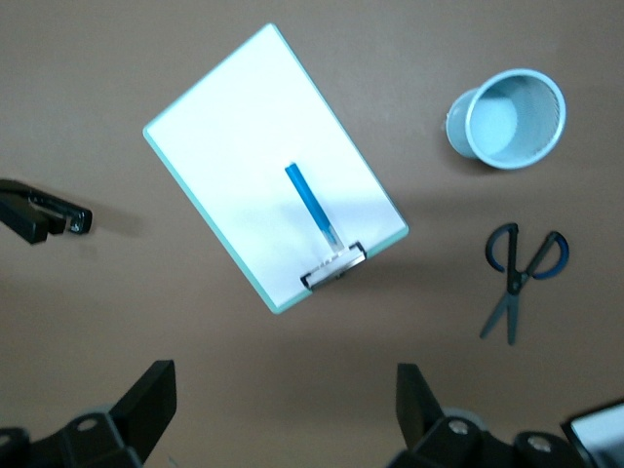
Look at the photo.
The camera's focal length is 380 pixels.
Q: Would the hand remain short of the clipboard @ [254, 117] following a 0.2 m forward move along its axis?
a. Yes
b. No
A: a
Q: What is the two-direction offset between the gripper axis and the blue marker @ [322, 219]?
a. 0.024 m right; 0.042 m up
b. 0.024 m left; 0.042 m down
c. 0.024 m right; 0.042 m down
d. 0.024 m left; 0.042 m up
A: a
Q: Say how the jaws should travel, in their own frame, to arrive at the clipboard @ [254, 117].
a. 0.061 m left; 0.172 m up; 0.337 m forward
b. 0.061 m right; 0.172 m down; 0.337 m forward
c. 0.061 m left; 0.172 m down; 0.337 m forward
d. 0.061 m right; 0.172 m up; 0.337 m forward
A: a
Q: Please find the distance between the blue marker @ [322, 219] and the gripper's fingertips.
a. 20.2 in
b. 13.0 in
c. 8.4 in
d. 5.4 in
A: b
